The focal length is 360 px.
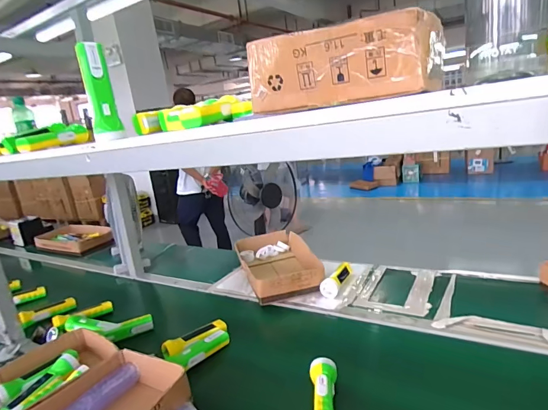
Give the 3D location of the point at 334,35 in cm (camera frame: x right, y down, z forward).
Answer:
(6.2, -17.7, 36.9)

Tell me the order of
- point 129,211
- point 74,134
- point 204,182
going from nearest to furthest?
point 74,134
point 129,211
point 204,182

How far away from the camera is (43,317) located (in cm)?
111.1

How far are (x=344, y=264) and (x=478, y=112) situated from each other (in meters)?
0.868

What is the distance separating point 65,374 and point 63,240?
1129 millimetres

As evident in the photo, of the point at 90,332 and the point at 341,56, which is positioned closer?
the point at 341,56

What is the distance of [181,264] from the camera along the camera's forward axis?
1.812 metres

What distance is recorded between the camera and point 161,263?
5.666 feet

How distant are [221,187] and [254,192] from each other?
1.058 meters

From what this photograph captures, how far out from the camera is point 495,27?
358 millimetres

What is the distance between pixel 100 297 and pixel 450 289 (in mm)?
1181

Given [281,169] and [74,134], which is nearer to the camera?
[74,134]

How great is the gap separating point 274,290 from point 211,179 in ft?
5.598

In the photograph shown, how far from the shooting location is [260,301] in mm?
1018

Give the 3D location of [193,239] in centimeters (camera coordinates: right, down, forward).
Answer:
(-65.0, 28.0, 287.7)

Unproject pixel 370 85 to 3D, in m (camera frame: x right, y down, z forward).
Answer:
(0.103, -0.126, 0.377)

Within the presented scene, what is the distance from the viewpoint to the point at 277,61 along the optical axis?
405mm

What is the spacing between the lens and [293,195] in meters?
1.830

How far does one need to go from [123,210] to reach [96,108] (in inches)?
30.39

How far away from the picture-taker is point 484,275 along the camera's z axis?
102.4cm

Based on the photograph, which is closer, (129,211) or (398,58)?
(398,58)

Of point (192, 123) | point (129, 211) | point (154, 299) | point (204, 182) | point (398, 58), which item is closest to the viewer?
point (398, 58)

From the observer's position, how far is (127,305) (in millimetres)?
1404
